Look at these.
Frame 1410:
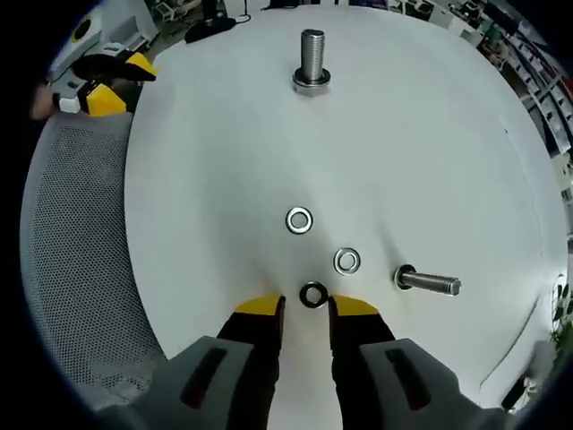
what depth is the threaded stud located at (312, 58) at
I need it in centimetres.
12.2 cm
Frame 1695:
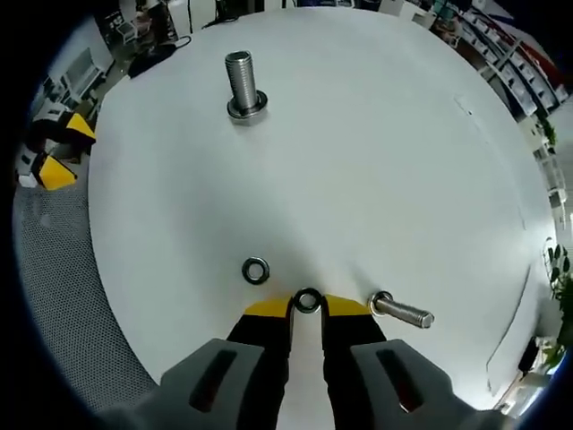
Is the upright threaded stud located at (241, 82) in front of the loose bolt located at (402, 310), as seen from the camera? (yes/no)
no
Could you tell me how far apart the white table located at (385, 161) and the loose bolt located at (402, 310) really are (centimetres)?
12.6 cm
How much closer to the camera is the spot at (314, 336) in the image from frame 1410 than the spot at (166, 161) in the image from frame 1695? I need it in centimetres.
2.6 cm
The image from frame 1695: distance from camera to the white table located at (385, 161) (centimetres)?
15.6 cm
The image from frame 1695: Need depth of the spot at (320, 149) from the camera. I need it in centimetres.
15.4 cm
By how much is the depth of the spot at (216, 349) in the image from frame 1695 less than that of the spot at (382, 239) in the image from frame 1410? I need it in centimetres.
8.1 cm
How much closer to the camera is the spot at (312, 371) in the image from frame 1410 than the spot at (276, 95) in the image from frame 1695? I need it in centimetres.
5.7 cm
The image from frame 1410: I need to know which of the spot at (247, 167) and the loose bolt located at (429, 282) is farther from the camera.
the spot at (247, 167)
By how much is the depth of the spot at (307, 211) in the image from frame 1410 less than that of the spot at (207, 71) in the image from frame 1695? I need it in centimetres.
4.3 cm
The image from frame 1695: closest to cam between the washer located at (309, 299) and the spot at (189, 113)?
the washer located at (309, 299)
